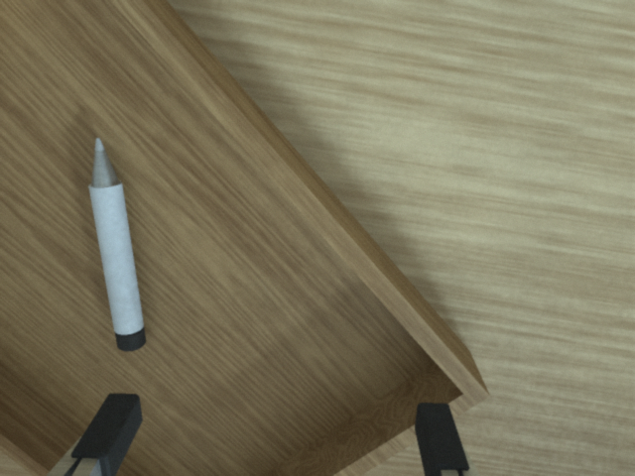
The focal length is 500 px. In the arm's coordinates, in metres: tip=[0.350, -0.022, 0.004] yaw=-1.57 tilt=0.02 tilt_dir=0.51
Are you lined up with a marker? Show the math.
Marker: pixel (116, 252)
Where the gripper would land: (302, 256)
Gap right in the image: about -0.074 m
Gap up in the image: about 0.004 m
Image right, in the arm's axes = (cos(yaw), sin(yaw)) = (cos(-1.57), sin(-1.57)) = (0.001, -1.000)
Image up, in the arm's axes = (-sin(yaw), cos(yaw)) = (1.000, 0.001)
Move = gap right * image right + gap up * image up = -0.074 * (0.001, -1.000) + 0.004 * (1.000, 0.001) = (0.004, 0.074) m
Goal = tip + move = (0.350, -0.022) + (0.004, 0.074) = (0.354, 0.052) m
Length of the move = sqrt(0.004^2 + 0.074^2) = 0.074 m
Lined up (within 0.02 m)? 0.074 >= 0.02, so no
